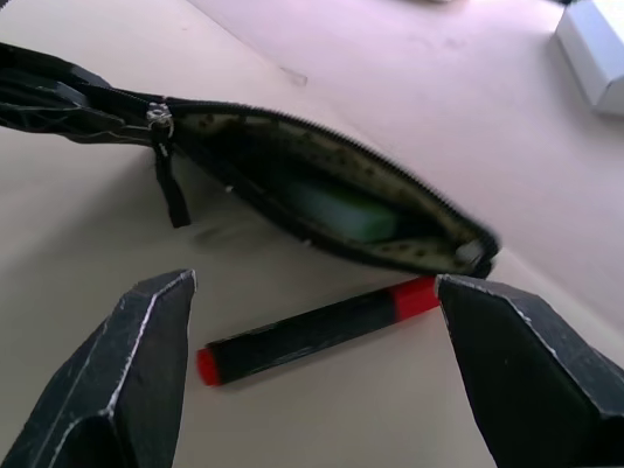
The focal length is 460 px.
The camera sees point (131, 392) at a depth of 0.060 meters.
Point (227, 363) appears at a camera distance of 0.187 meters.
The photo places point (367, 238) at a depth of 0.205 meters.
